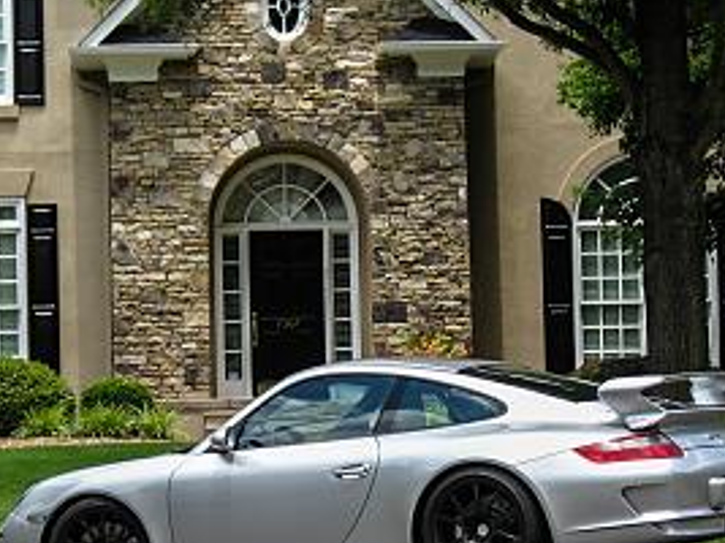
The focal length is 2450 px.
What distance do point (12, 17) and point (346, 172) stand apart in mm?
4277

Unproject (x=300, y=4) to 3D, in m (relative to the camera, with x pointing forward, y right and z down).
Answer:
(28.53, -0.73, -3.11)

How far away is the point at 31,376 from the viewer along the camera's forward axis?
2651 cm

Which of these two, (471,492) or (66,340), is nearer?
(471,492)

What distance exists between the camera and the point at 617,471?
12.4 m

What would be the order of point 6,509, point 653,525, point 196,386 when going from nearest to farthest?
point 653,525, point 6,509, point 196,386

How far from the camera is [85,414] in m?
26.7

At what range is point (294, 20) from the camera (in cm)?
2858

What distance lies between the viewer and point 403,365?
44.0ft

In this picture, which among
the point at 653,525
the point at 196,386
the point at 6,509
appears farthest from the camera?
the point at 196,386

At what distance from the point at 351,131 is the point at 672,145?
8253 mm

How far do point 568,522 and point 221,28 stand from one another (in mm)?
16796

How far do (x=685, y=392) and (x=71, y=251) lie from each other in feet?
53.2

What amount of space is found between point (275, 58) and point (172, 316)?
322 centimetres

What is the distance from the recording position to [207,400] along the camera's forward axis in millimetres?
27983

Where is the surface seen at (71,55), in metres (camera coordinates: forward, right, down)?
(28.27, -3.35, -2.49)

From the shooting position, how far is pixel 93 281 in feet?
93.8

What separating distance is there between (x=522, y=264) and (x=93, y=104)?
5447 millimetres

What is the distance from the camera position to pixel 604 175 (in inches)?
1164

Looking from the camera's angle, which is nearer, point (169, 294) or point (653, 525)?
point (653, 525)

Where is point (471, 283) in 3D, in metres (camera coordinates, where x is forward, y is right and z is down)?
(28.85, 1.28, 0.14)

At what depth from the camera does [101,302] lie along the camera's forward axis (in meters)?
28.6

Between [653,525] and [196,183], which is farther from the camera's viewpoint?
[196,183]
